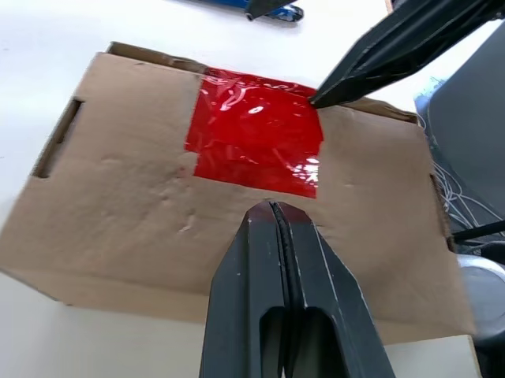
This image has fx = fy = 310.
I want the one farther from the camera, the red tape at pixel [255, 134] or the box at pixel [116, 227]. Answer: red tape
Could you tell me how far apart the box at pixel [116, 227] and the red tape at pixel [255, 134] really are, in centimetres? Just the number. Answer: 5.8
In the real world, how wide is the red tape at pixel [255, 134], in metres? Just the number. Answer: 0.049
